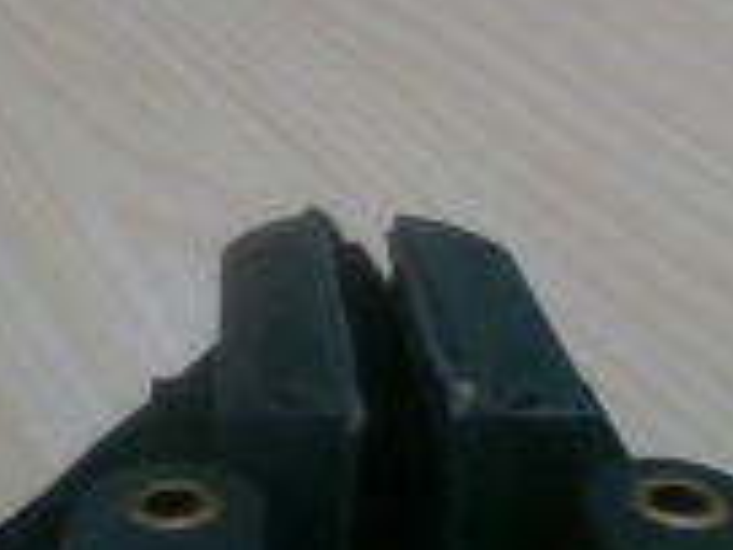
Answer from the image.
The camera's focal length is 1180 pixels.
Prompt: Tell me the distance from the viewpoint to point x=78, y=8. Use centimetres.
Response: Around 36.9cm

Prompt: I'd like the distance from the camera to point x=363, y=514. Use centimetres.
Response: Around 8.8cm

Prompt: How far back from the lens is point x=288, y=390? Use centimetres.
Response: Around 8.3cm

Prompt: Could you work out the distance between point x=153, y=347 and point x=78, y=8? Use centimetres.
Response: Around 14.3cm

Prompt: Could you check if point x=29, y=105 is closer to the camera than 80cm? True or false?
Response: True

